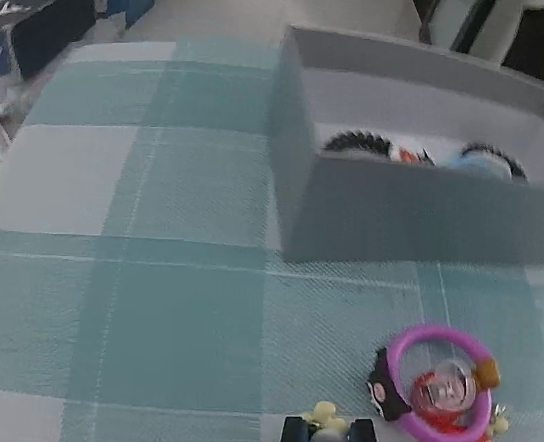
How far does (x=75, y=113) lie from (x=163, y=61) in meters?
0.072

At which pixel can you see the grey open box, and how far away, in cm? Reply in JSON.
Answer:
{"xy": [435, 223], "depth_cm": 16.7}

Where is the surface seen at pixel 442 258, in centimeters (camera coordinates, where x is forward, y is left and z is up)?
(19.1, -8.1, -1.6)

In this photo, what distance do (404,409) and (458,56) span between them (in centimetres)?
18.8

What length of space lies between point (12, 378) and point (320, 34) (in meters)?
0.201

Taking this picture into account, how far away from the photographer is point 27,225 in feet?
0.577

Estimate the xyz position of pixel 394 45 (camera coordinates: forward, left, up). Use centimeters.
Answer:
(20.2, -5.9, 9.5)

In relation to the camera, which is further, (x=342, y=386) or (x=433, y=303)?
(x=433, y=303)

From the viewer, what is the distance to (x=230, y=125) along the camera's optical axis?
0.233 m

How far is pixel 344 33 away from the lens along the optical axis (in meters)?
0.196

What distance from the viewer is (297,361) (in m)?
0.154

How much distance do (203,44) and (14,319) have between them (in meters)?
0.222

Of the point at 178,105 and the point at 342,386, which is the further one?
the point at 178,105

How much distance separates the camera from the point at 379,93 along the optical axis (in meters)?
0.226

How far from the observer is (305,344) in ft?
0.523

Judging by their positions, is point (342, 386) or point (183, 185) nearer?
point (342, 386)

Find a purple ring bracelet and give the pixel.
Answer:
(439, 387)

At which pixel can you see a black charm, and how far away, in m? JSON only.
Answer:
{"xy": [385, 390], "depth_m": 0.138}

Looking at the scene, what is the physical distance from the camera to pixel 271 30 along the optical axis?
126.0 cm

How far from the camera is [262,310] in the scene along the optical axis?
166 millimetres

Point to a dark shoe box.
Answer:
(10, 38)
